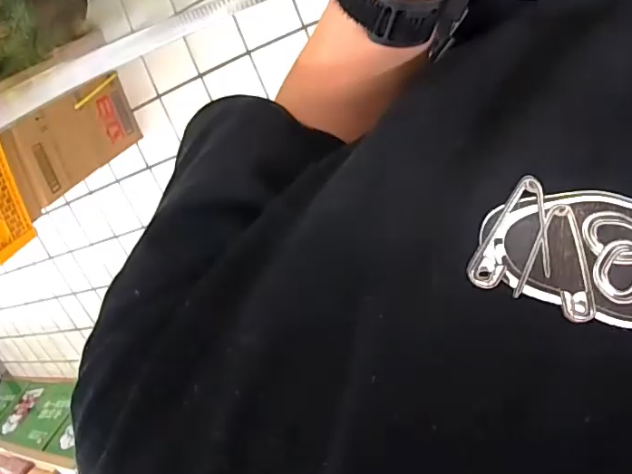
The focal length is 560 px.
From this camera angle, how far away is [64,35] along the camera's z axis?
105.3 centimetres

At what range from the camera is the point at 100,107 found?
1.790 metres

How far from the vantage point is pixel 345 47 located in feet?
0.876

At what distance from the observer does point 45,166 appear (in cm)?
158.1

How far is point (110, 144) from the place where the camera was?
5.944 ft
